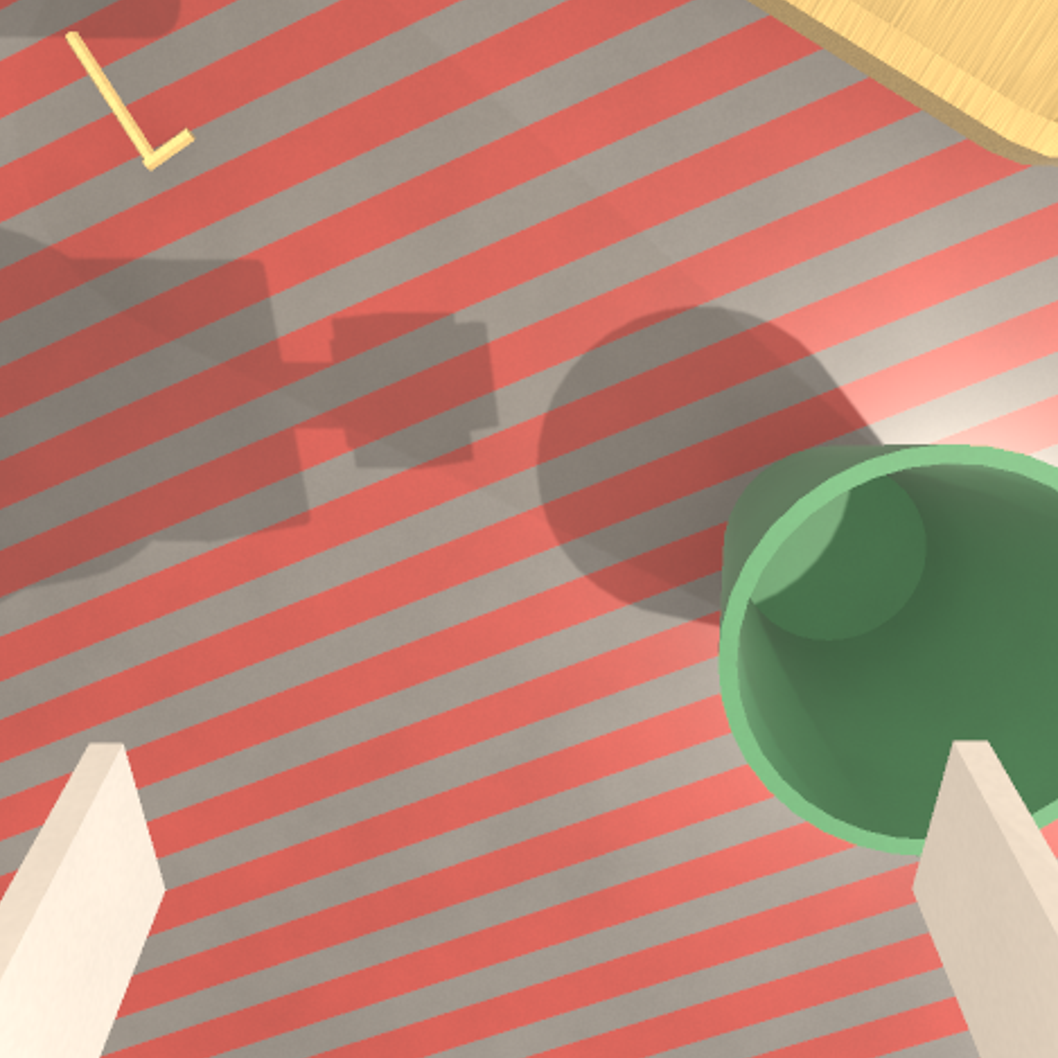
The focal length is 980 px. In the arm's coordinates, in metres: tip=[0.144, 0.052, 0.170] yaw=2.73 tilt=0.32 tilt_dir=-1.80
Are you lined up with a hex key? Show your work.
Hex key: pixel (122, 113)
Where the gripper would land: (569, 527)
Offset right in the picture ≈ -0.099 m
Offset up in the picture ≈ 0.093 m
Picture right, in the arm's axes = (cos(yaw), sin(yaw)) = (cos(2.73), sin(2.73)) = (-0.916, 0.400)
Picture up, in the arm's axes = (-sin(yaw), cos(yaw)) = (-0.400, -0.916)
Move = offset right × picture right + offset up × picture up = -0.099 × (-0.916, 0.400) + 0.093 × (-0.400, -0.916) = (0.053, -0.125) m
New position = tip + move = (0.144, 0.052) + (0.053, -0.125) = (0.197, -0.073) m
Distance to move = √(0.053² + (-0.125)²) = 0.136 m
Lined up (within 0.02 m)? 0.136 ≥ 0.02, so no
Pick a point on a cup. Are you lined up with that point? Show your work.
Cup: pixel (930, 632)
Where the gripper would land: (569, 527)
Offset right in the picture ≈ 0.079 m
Offset up in the picture ≈ -0.019 m
Picture right, in the arm's axes = (cos(yaw), sin(yaw)) = (cos(2.73), sin(2.73)) = (-0.916, 0.400)
Picture up, in the arm's axes = (-sin(yaw), cos(yaw)) = (-0.400, -0.916)
Move = offset right × picture right + offset up × picture up = 0.079 × (-0.916, 0.400) + (-0.019) × (-0.400, -0.916) = (-0.065, 0.049) m
New position = tip + move = (0.144, 0.052) + (-0.065, 0.049) = (0.079, 0.101) m
Distance to move = √((-0.065)² + 0.049²) = 0.081 m
Lined up (within 0.02 m)? 0.081 ≥ 0.02, so no
